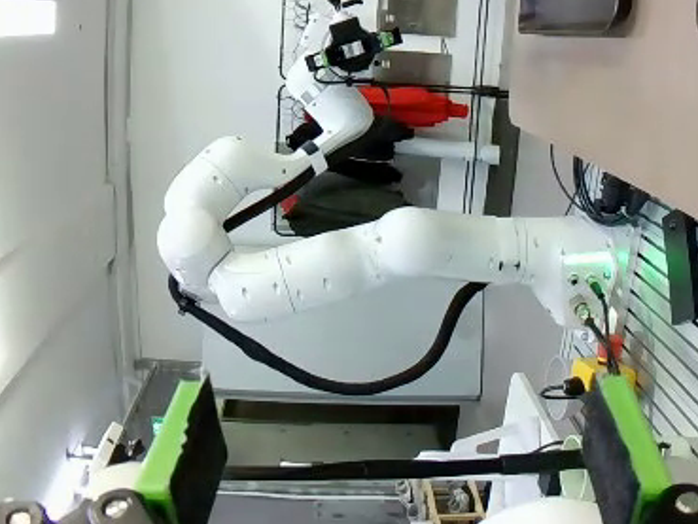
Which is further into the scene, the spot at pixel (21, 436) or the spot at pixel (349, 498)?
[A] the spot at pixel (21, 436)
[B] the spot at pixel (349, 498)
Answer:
[B]
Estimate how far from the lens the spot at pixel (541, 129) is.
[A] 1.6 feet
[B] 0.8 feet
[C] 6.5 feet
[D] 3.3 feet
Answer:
[D]
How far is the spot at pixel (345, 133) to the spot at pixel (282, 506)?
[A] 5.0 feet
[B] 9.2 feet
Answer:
[B]
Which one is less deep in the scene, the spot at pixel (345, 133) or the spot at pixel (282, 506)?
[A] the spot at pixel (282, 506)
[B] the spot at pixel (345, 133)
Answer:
[B]
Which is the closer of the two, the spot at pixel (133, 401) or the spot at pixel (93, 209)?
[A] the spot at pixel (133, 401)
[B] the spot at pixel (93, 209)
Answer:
[B]
